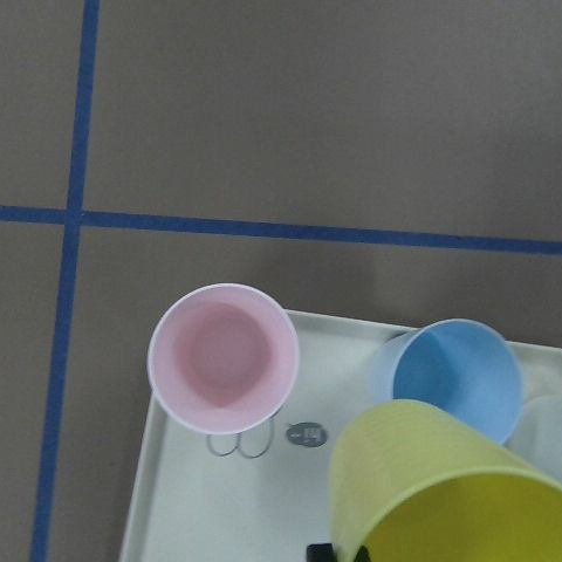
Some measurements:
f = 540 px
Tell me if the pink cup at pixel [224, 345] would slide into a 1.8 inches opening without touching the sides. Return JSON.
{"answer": false}

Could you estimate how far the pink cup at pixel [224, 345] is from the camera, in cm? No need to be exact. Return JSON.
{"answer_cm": 36}

